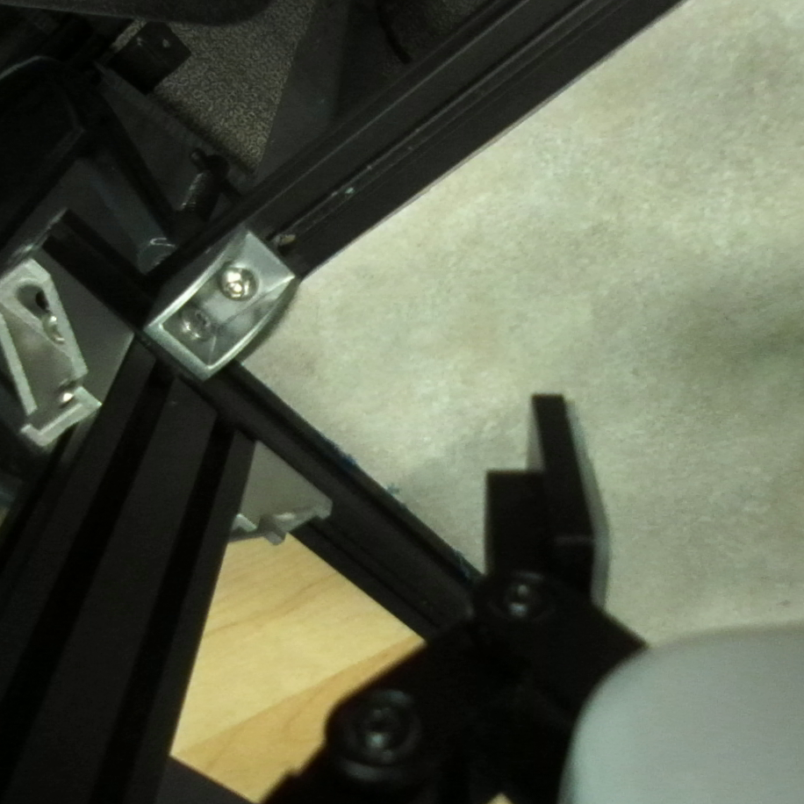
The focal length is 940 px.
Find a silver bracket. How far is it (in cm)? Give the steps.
Pixel: (228, 297)
Opposite edges: (169, 353), (273, 254)
Size in pixels = sqrt((273 - 169)**2 + (353 - 254)**2) = 144 px
True size ~ 3.4 cm
Depth = focal length * true size / size in pixels = 940 * 3.4 / 144 = 22.2 cm
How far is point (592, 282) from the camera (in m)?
0.232
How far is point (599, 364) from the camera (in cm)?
24.7
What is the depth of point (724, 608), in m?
0.309
